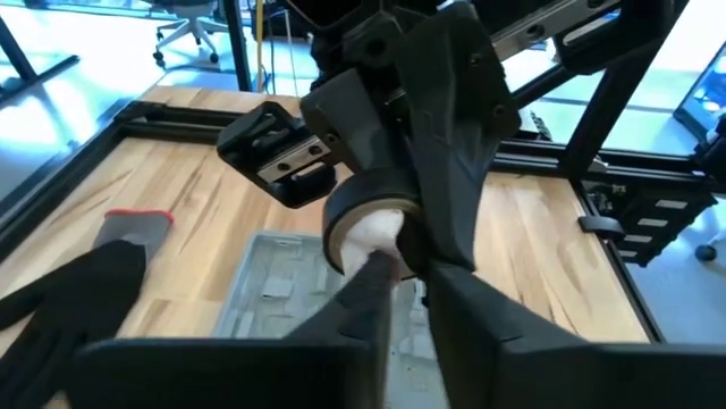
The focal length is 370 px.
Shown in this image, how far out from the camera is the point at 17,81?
2316mm

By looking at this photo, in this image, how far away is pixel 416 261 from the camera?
10.5cm

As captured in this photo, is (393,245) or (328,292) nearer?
(393,245)

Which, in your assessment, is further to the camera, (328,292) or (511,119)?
(328,292)

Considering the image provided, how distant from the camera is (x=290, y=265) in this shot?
0.416 meters

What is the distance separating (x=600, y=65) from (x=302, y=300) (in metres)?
0.322

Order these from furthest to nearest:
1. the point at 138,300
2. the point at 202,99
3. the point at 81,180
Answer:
the point at 202,99 → the point at 81,180 → the point at 138,300

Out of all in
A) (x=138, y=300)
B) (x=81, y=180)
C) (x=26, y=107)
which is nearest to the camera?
(x=138, y=300)

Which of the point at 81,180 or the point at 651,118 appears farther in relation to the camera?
the point at 651,118

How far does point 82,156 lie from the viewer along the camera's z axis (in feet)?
1.709

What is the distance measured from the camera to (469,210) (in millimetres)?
111

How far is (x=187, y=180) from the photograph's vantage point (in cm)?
52.5

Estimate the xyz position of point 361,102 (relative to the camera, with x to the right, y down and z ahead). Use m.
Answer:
(-0.002, -0.038, 0.135)

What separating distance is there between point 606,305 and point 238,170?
1.399ft

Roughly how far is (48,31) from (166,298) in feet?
12.432

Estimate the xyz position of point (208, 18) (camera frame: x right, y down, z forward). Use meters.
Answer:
(-1.248, -1.492, 2.875)

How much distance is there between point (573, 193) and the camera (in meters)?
0.550

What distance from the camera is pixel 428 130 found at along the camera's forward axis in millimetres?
117

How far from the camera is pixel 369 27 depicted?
0.465ft

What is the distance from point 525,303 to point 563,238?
13.0 centimetres

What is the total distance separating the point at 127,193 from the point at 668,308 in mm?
1700

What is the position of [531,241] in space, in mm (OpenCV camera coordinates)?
(215, 43, 476)

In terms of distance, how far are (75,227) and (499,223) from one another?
540mm
